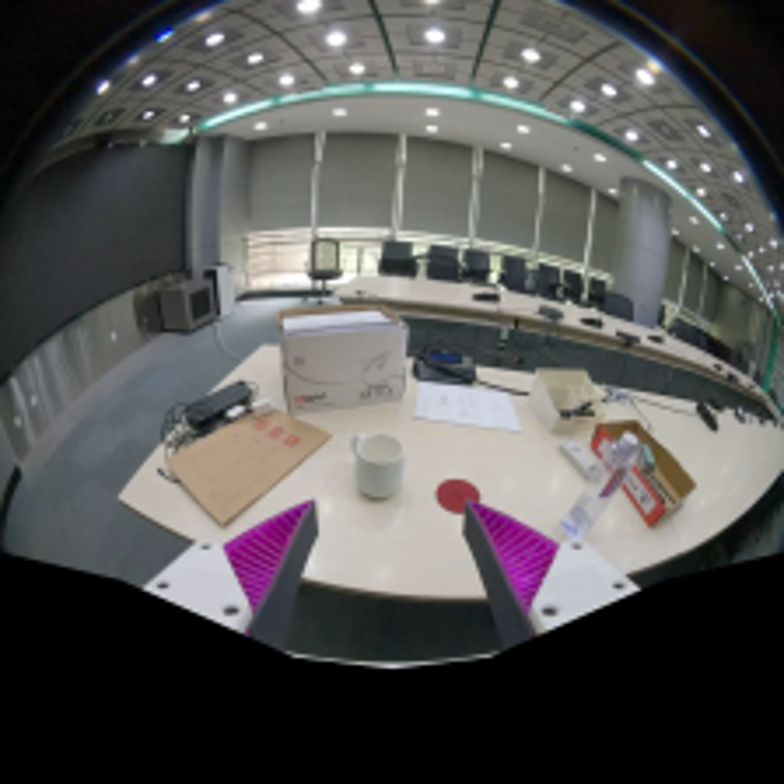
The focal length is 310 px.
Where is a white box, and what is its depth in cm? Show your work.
Position in the image: (344, 358)
Edge pixels: (281, 360), (404, 360)
Size in the image = 404 - 281 = 123 px
Physical size: about 31.1 cm
Depth = focal length * physical size / size in the image = 310 * 31.1 / 123 = 78.4 cm
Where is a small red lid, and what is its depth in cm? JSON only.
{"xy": [456, 495], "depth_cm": 57.4}
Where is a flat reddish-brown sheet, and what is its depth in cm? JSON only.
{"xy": [246, 460], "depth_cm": 60.1}
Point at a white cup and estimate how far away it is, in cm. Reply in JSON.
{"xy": [379, 463], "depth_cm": 50.6}
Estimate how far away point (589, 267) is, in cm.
501.0
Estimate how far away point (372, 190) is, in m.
4.321
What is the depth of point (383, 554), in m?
0.451
